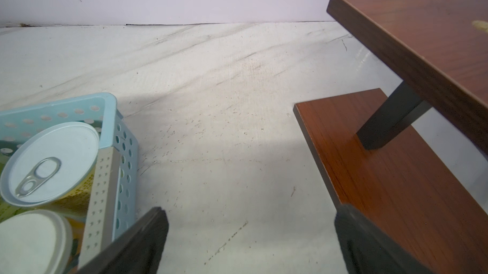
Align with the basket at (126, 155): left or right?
left
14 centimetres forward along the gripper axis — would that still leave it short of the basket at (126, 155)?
no
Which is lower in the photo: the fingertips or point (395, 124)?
the fingertips
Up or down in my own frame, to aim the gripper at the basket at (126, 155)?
down
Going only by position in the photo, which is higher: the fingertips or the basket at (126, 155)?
the basket at (126, 155)
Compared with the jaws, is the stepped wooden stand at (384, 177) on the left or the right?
right
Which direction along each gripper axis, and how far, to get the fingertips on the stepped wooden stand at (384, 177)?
15.9 centimetres to the right, 7.2 centimetres down, 9.7 centimetres forward
